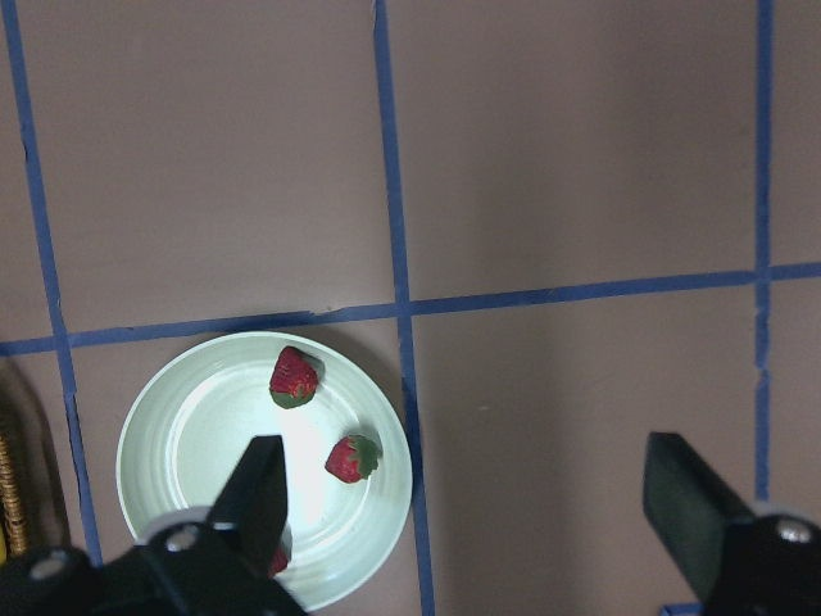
- tool tip to the plate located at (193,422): 0.30 m.
